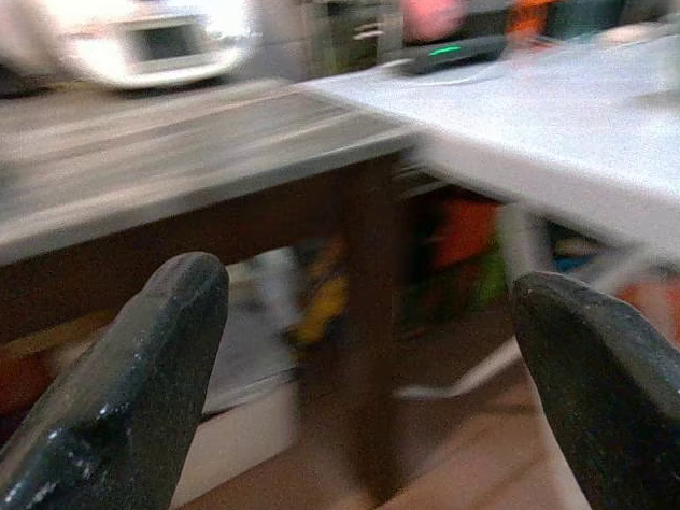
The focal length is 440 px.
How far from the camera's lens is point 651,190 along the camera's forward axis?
0.28m

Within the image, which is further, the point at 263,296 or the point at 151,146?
the point at 263,296

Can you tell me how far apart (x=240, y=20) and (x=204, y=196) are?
19.17 inches

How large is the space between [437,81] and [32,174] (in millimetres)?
498

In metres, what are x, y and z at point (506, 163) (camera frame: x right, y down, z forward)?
(0.142, -0.079, 0.370)

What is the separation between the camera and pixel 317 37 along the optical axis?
91.1 centimetres

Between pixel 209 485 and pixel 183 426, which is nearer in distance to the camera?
pixel 183 426

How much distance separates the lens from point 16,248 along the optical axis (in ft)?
1.00

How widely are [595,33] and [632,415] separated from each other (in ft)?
3.29

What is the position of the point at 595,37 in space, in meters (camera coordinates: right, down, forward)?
(0.486, -0.414, 0.817)

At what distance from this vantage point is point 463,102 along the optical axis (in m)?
0.50

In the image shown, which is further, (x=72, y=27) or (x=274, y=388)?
(x=274, y=388)

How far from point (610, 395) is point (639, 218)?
0.28 metres

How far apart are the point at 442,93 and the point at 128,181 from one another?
38.4 cm

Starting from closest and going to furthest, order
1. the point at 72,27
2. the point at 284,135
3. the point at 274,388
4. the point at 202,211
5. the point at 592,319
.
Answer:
the point at 592,319, the point at 202,211, the point at 284,135, the point at 72,27, the point at 274,388

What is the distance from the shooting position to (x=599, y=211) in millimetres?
312

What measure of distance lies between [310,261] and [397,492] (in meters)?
0.49

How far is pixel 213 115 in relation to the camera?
0.55m

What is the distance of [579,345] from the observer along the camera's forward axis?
0.07 metres

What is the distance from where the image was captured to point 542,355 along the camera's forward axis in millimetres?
87

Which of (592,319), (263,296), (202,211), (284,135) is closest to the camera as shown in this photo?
(592,319)

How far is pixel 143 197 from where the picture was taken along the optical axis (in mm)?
350

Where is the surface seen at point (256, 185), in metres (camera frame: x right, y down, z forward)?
(-0.069, -0.058, 0.363)
